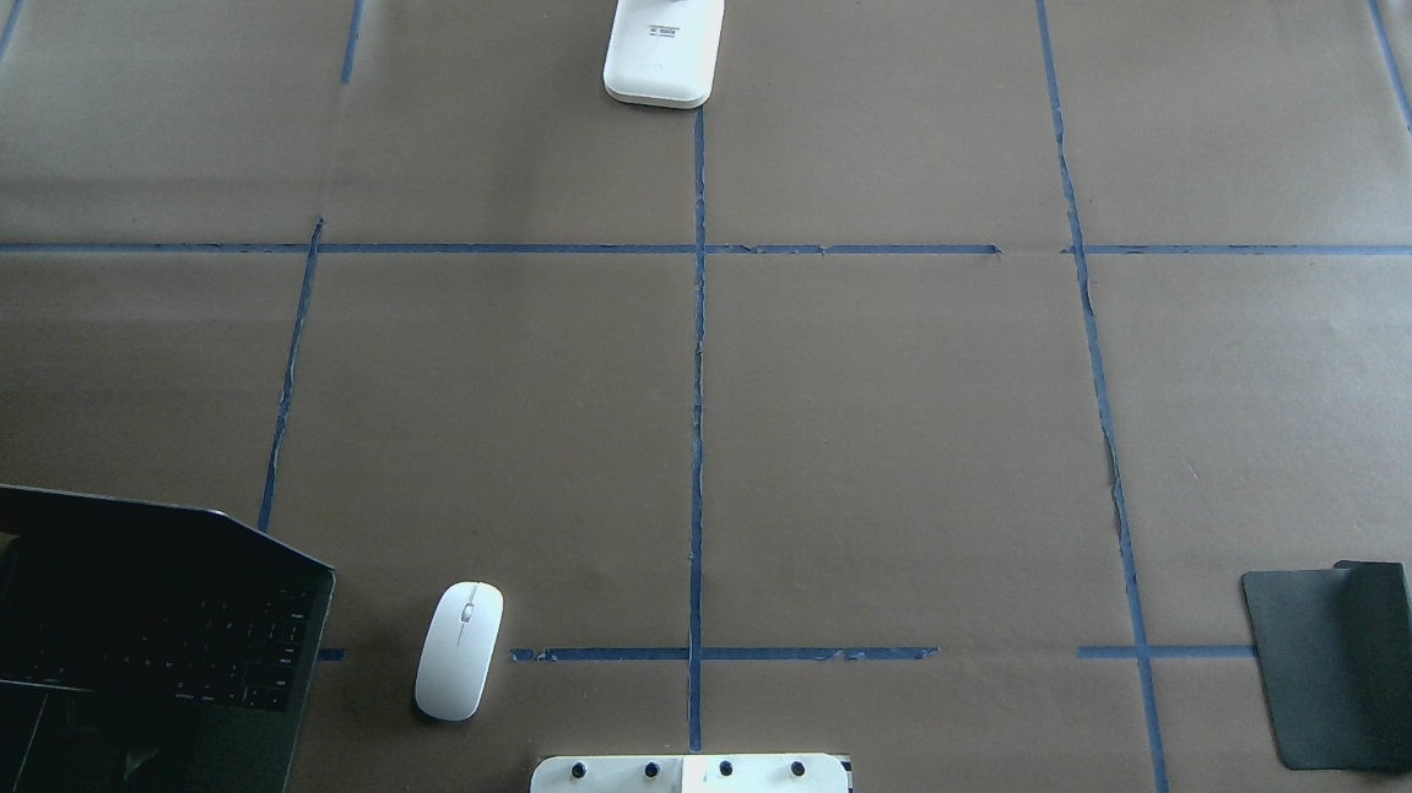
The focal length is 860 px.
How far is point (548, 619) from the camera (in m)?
0.766
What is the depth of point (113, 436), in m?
0.819
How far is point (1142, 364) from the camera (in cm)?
85.5
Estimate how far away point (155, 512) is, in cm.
79.2
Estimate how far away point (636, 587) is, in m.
0.777
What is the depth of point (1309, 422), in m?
0.832
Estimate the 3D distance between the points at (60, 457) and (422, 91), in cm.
51.6
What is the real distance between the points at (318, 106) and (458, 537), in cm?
51.7
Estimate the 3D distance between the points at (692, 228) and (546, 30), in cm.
30.9
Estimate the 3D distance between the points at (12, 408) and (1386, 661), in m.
1.287
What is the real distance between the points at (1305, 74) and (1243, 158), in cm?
14.8
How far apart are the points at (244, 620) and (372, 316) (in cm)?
30.2
